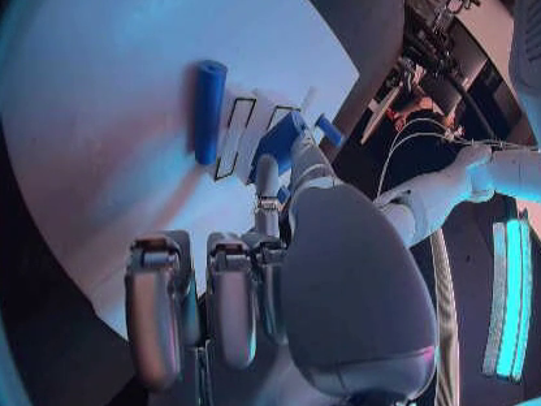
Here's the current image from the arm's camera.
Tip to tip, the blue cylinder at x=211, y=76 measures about 2.0 inches.
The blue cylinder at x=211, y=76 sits 2.7 inches from the camera.
